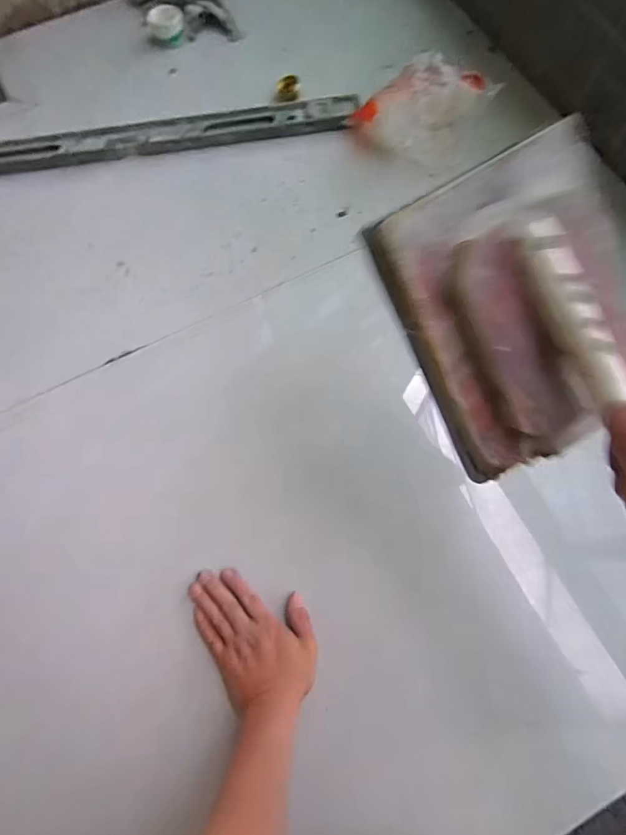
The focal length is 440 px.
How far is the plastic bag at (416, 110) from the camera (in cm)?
68.6
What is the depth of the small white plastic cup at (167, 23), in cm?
81.6
